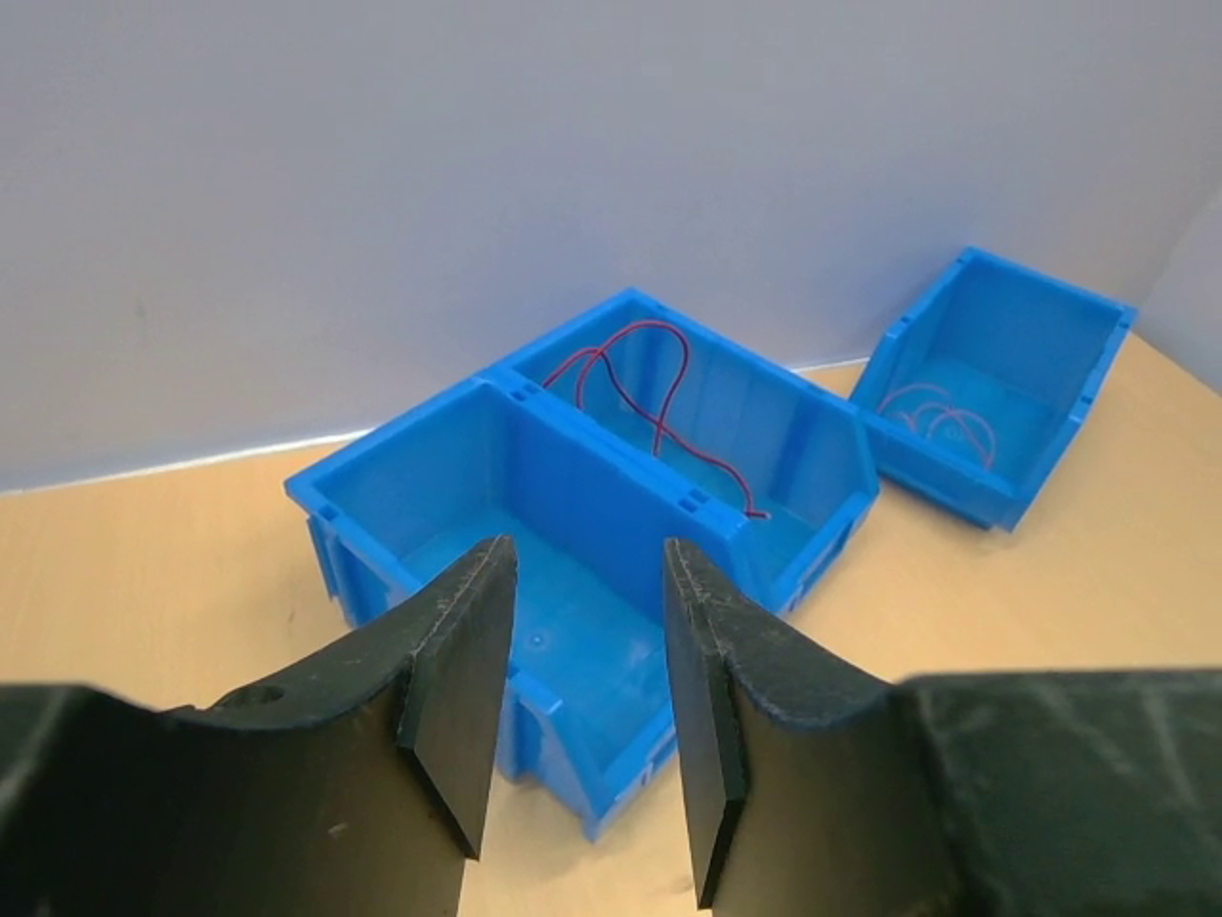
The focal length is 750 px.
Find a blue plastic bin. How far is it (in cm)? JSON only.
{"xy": [1007, 344], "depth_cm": 69.7}
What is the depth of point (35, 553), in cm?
49.3
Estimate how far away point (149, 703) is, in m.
0.427
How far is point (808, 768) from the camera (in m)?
0.047
